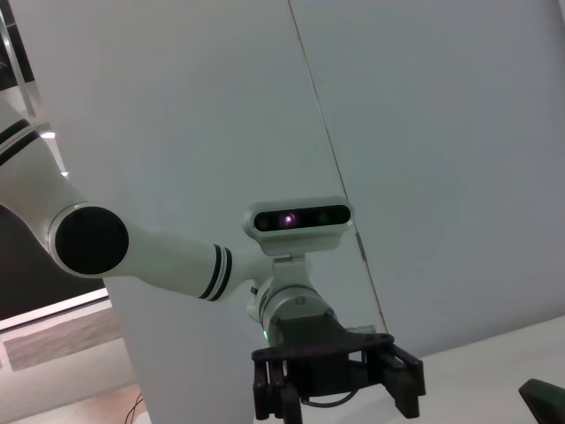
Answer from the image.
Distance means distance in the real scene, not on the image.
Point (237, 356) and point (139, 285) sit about 18.2 cm from each other.
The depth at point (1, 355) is 321.6 cm.
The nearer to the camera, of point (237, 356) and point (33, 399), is point (237, 356).
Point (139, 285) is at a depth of 79.7 cm.
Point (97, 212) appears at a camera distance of 44.6 cm.
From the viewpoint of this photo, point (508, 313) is 84.5 cm away.
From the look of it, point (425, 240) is 82.3 cm from the camera.
